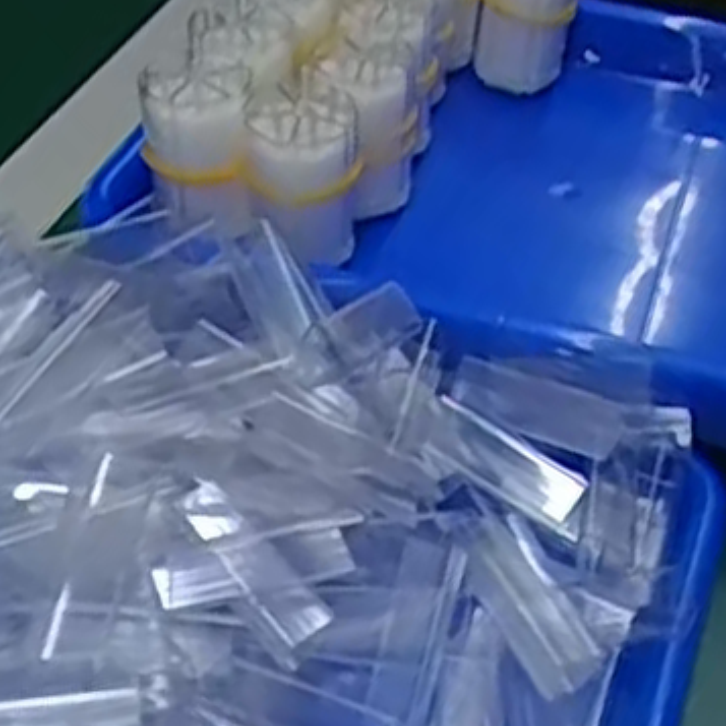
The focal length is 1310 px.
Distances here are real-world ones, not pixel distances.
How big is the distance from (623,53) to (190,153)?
0.26 m

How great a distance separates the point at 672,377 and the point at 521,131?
212 millimetres

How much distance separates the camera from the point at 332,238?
49.3 cm

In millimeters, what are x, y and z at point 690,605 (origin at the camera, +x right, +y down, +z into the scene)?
(97, 71, 380)

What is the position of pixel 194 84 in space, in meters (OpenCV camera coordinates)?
(-0.061, -0.100, 0.477)

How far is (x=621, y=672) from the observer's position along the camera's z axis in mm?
375

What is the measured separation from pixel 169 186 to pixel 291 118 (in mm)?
59

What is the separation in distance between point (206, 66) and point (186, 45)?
0.052 ft

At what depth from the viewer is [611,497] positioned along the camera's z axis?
0.43m

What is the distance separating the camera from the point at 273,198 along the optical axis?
47.1cm

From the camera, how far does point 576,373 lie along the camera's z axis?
43.8cm

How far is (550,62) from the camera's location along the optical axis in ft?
2.03

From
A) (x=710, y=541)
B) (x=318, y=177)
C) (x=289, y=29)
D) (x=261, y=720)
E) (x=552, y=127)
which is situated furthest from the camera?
(x=552, y=127)

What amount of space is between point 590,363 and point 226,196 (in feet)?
0.49

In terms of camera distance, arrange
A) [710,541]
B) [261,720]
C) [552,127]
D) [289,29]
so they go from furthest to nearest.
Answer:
[552,127], [289,29], [710,541], [261,720]

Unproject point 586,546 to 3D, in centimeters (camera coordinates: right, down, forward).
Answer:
(7.0, 5.7, 40.5)

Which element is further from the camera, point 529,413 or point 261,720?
point 529,413

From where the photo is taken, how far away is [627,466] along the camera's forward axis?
431 millimetres

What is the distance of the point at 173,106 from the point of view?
0.47m

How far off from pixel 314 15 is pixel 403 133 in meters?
0.07

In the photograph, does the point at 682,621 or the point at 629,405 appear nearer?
the point at 682,621

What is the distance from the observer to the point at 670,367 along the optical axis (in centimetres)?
43.3
